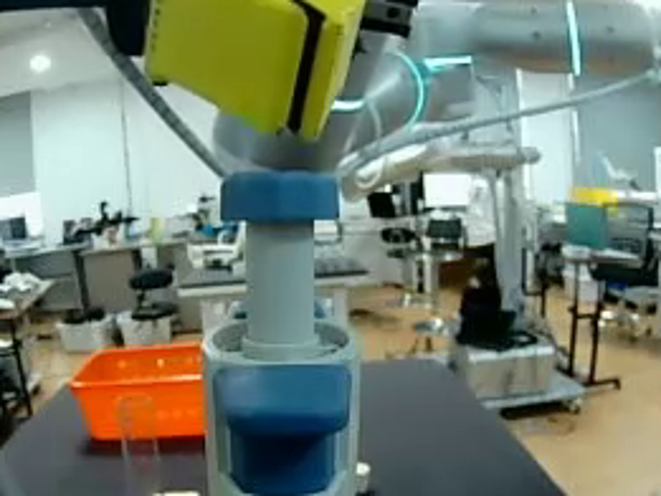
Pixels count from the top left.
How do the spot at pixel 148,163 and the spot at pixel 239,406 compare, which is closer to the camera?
spot at pixel 239,406
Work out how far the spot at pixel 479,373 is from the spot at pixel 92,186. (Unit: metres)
4.48
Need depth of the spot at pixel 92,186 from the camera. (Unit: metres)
5.24
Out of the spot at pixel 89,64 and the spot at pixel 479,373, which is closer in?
spot at pixel 479,373
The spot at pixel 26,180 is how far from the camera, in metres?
5.13
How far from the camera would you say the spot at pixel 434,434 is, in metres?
0.66
